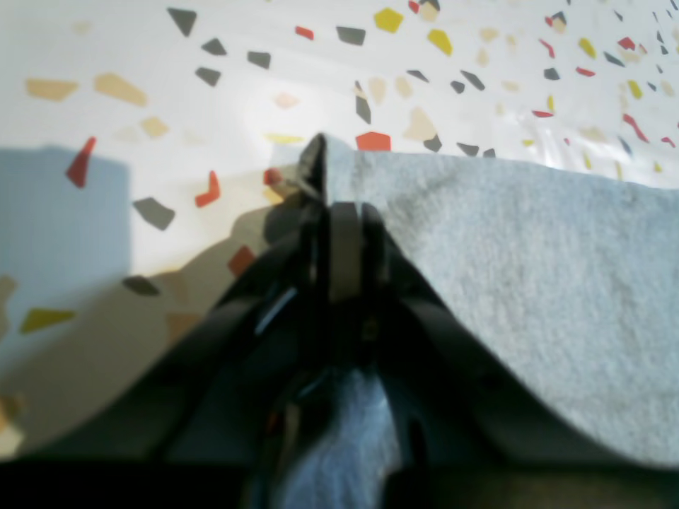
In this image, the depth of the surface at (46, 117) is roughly 117 mm.
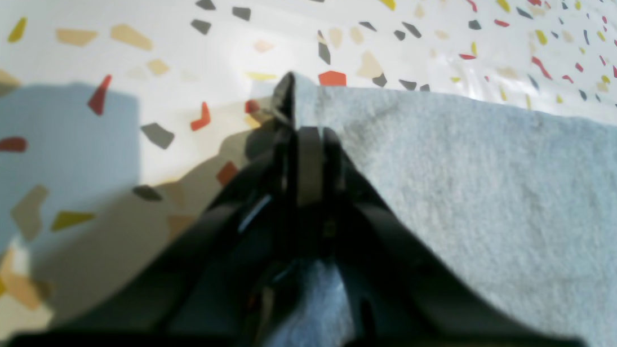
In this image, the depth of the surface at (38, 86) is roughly 109 mm.
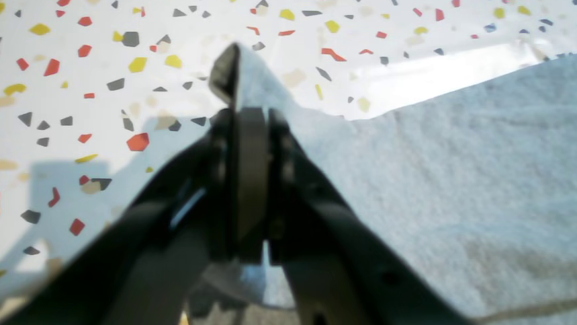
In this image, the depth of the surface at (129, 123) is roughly 226 mm.
